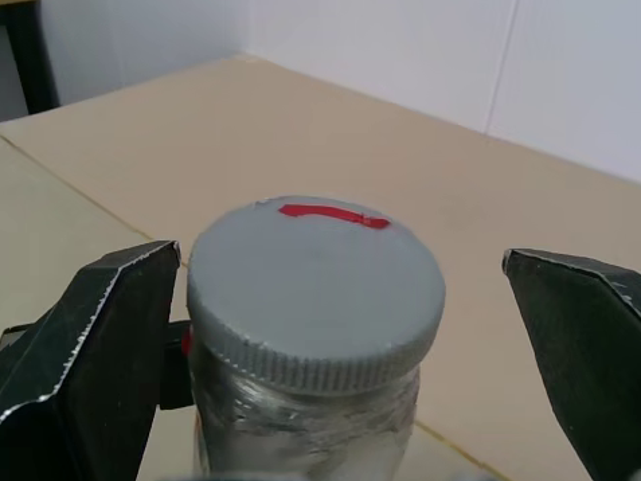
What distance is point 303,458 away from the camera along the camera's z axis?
8.2 cm

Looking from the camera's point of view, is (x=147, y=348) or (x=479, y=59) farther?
(x=479, y=59)

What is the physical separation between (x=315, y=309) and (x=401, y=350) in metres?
0.01

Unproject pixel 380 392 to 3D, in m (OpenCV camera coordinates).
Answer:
(0.009, 0.023, 0.081)

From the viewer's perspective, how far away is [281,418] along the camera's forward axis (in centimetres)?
7.9

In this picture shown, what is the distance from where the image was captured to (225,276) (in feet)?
0.28

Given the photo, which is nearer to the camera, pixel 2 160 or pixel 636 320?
pixel 636 320

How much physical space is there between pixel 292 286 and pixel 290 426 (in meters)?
0.02

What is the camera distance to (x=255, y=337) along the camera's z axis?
0.245 ft

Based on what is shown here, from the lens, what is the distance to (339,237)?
3.79 inches

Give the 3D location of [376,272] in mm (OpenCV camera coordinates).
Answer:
(9, 5, 90)

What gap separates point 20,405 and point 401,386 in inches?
2.07

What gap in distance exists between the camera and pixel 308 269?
0.09 metres

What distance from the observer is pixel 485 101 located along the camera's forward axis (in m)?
0.60

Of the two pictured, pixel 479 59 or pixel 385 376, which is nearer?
pixel 385 376

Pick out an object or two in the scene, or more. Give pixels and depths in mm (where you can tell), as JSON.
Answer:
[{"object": "dark side table", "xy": [28, 53]}, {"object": "grey ribbed lid", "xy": [313, 286], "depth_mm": 84}]

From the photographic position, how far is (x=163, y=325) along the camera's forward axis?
0.09m
